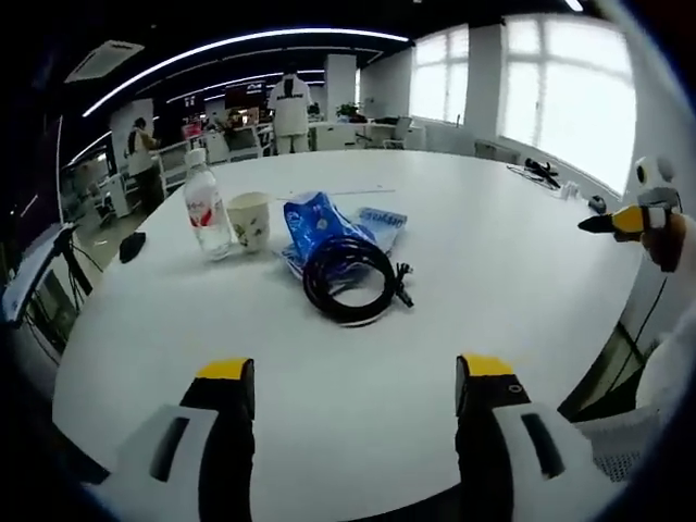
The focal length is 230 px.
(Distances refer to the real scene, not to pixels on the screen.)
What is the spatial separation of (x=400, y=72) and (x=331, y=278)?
5.54 m

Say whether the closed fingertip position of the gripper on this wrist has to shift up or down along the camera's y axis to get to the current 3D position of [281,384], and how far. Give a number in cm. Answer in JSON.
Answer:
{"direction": "down", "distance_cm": 6.5}

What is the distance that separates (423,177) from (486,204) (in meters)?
0.23

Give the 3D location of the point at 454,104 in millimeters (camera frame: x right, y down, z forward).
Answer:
(1554, -2412, 2759)

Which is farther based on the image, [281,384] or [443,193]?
[443,193]

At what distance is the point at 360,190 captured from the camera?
22.11 inches

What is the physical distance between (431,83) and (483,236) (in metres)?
4.23

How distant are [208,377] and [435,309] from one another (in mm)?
243

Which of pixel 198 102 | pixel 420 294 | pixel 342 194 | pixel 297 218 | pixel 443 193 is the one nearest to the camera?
pixel 420 294

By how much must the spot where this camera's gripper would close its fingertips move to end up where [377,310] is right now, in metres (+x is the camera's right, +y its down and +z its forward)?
(0.028, 0.007, 0.124)

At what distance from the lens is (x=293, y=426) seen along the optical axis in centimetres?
14.9

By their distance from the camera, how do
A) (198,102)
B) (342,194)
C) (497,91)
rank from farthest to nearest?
1. (198,102)
2. (497,91)
3. (342,194)

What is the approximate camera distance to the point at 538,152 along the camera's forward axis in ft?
5.31

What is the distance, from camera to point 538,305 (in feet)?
0.83

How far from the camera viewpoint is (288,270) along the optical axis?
12.23 inches

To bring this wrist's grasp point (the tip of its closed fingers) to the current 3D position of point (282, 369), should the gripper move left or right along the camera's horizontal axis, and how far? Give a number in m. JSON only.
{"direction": "left", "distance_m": 0.067}

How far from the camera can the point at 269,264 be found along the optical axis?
32.0 centimetres

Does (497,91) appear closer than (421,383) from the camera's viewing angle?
No

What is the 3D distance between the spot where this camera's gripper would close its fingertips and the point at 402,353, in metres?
0.11

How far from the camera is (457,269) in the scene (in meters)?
0.32

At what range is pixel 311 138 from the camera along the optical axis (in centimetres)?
284.6

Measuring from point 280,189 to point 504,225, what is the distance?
571 mm

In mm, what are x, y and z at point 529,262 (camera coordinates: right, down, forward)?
(323, 7, 336)

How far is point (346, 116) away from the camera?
3.15 metres

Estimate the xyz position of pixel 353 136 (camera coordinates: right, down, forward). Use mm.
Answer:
(-15, -1785, 3021)

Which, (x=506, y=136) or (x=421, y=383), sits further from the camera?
(x=506, y=136)

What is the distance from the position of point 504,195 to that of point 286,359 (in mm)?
784
